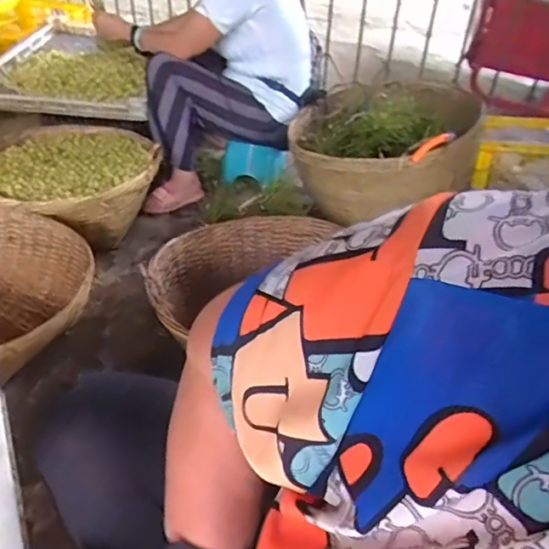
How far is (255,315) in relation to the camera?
31.8 centimetres

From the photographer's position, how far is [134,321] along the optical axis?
127.1 cm

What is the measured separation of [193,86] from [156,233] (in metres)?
0.468

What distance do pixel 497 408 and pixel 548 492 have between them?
3.3cm

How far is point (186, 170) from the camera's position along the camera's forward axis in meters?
1.762

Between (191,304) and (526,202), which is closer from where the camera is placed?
(526,202)

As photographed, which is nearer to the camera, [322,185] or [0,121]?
[322,185]

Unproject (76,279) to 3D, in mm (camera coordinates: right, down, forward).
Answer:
(-471, 11, 1234)

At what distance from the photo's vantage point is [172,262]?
115.9 centimetres

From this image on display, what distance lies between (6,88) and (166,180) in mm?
629

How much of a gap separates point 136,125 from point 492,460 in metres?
1.648

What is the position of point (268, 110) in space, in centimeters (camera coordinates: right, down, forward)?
(-1.8, -52.6, 166.3)

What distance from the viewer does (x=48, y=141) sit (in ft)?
5.506

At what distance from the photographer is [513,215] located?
20.8 centimetres

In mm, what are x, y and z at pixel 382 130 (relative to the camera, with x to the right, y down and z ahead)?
(290, -386, 1385)

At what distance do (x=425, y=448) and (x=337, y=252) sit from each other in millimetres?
98

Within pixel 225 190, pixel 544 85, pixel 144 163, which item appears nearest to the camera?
pixel 144 163

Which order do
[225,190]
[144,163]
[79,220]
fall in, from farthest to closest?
[225,190]
[144,163]
[79,220]

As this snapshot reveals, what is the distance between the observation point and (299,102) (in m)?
1.632

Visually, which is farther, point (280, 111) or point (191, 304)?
point (280, 111)

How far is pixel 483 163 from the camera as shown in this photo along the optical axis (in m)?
1.453

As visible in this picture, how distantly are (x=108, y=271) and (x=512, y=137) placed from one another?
1230 millimetres

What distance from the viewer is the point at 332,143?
154.5cm
